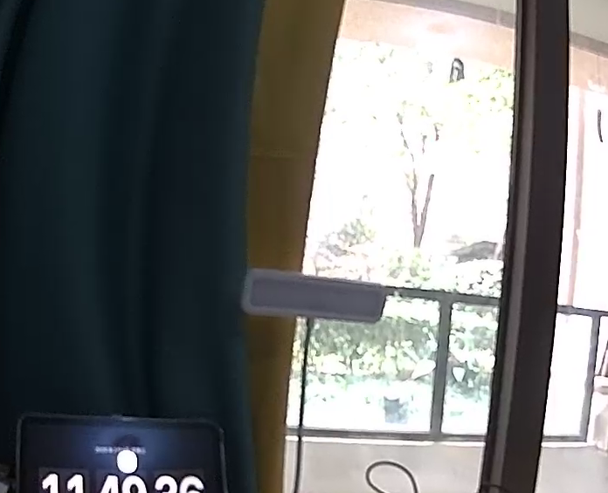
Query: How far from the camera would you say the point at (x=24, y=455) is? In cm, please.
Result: About 50.2 centimetres
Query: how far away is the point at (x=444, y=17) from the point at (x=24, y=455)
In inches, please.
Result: About 38.0 inches
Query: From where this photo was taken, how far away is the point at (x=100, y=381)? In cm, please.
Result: About 58.8 centimetres
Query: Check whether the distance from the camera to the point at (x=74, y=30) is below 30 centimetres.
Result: No
